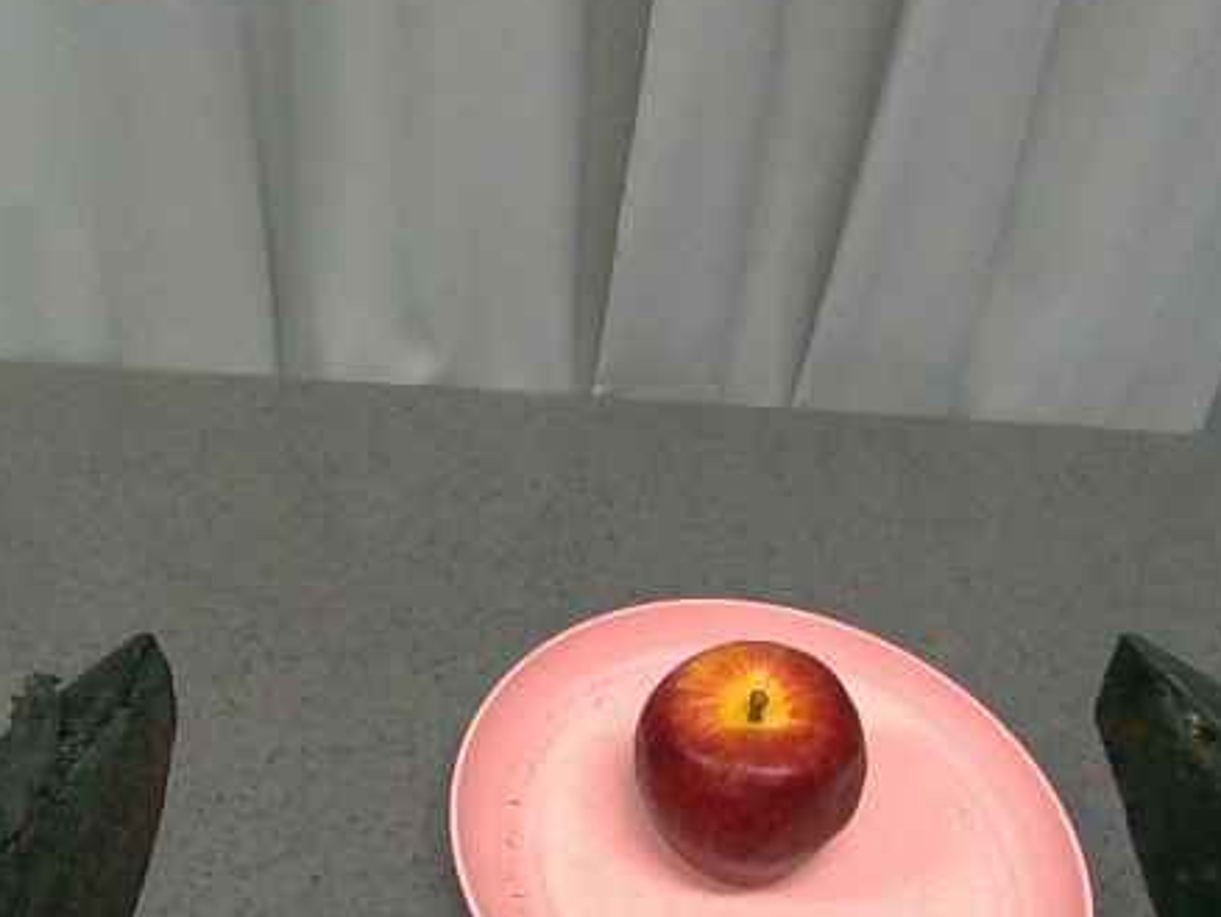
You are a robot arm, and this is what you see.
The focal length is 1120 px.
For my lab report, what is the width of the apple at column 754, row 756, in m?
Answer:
Roughly 0.079 metres.
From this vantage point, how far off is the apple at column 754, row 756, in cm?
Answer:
Roughly 36.6 centimetres.
